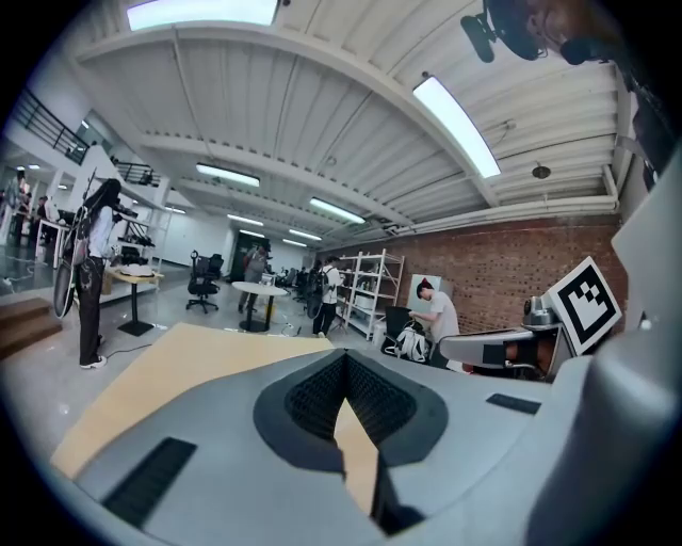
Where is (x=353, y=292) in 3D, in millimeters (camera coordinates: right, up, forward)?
(254, -571, 4158)

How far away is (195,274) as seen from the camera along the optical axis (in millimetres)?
2508

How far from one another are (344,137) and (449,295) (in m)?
2.786

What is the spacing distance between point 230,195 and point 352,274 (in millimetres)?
4006

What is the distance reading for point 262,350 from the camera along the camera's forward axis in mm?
761

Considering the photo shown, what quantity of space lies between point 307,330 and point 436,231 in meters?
3.390

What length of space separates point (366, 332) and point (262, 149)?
3.968 meters

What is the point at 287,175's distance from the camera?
2.381m

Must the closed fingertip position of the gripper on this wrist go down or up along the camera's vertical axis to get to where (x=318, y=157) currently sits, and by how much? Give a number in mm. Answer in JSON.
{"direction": "up", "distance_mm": 1776}

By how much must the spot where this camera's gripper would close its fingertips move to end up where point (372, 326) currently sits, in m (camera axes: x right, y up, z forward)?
(0.627, -1.178, 3.289)

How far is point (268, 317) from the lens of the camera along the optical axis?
2.773m

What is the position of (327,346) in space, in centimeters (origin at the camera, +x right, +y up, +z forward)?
(-10.6, -50.4, 101.6)

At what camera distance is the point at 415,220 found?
142.65 inches

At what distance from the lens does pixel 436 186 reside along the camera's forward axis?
2.178m

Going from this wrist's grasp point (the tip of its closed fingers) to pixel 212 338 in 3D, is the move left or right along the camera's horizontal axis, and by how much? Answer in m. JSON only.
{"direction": "left", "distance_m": 0.711}

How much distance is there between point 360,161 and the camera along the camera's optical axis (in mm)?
2079

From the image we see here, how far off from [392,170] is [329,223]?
2950 mm

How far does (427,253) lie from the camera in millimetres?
3141

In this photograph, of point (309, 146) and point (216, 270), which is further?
point (216, 270)

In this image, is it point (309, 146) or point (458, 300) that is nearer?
point (309, 146)

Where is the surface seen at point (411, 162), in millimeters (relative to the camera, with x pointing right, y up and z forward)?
(932, 1479, 1861)

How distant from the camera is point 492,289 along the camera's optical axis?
1.962m

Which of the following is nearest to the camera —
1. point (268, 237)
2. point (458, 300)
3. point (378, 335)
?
point (458, 300)

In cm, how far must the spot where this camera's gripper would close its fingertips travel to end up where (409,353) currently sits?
191.7

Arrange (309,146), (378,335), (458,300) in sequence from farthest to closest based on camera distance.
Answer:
1. (378,335)
2. (458,300)
3. (309,146)

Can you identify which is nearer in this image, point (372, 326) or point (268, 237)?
point (372, 326)

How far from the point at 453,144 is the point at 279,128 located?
2015 mm
